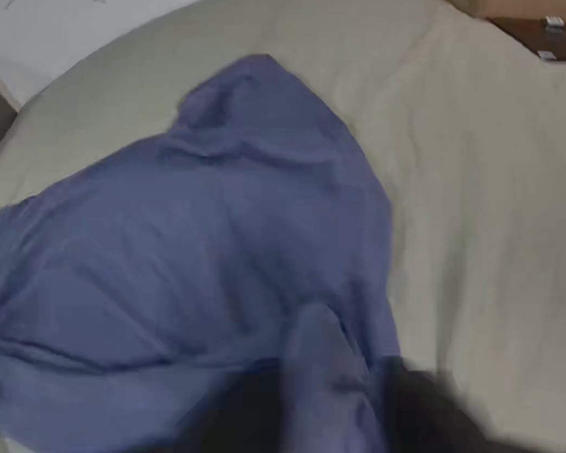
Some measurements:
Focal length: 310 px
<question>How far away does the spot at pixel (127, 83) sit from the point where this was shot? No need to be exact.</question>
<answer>55 centimetres</answer>
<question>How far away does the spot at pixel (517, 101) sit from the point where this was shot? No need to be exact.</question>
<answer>27 centimetres</answer>
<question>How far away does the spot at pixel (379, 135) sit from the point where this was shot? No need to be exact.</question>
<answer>28 centimetres</answer>
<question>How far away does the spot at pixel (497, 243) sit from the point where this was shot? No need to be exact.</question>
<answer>20 centimetres</answer>
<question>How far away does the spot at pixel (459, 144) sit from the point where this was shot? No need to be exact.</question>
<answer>25 centimetres</answer>
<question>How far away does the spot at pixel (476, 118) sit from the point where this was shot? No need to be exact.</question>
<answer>27 centimetres</answer>
